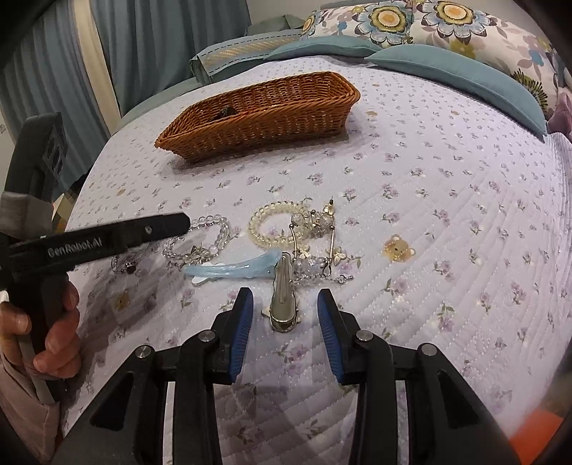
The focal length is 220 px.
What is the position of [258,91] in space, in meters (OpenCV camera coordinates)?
(-0.049, -0.275, 0.342)

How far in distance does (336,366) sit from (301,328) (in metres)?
0.05

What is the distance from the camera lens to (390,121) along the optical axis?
0.28m

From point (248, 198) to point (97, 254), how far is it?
15.1cm

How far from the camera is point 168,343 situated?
0.400 ft

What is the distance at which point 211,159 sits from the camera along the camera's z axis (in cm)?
29.2

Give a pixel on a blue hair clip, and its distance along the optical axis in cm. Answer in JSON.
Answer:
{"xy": [232, 268], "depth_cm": 15.5}

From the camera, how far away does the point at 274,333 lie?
11.8cm

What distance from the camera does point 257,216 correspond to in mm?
194

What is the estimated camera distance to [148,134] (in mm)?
492

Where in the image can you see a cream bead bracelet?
(275, 225)

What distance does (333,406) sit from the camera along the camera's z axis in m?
0.09

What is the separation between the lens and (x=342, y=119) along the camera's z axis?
0.800ft

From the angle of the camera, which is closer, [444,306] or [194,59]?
[444,306]

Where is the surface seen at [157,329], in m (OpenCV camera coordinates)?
(-0.092, 0.066, 0.131)

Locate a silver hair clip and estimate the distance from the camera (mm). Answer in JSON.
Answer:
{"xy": [284, 294], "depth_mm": 125}

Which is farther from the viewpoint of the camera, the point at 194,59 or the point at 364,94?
the point at 194,59

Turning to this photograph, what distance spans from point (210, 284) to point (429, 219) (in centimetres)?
17.7

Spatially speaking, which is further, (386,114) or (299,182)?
(386,114)

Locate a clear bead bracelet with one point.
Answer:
(214,235)

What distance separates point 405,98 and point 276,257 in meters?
0.47

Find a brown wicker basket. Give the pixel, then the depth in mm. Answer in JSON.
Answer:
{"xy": [286, 118], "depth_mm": 231}
